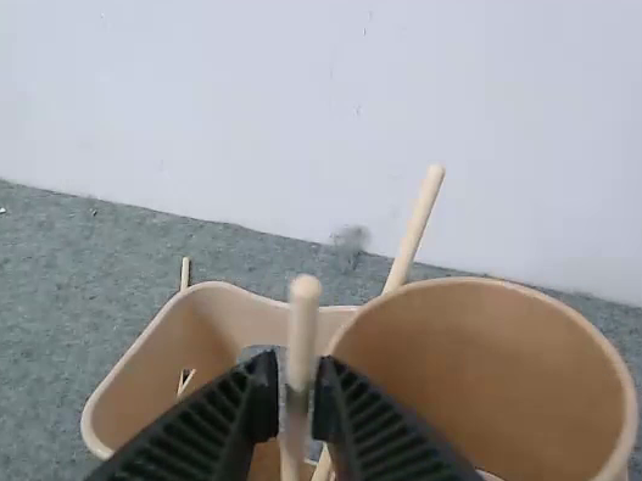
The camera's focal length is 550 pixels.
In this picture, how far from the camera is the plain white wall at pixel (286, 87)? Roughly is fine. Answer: Approximately 41 centimetres.
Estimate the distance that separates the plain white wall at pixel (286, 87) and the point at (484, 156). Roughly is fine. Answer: Close to 15 centimetres.
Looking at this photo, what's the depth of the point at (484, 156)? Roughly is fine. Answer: It's 39 centimetres away.
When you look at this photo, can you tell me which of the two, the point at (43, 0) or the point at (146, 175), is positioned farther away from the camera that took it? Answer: It's the point at (146, 175).
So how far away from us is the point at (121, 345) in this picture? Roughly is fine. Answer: Depth: 38 centimetres.
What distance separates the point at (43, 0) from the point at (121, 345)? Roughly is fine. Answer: About 28 centimetres apart.
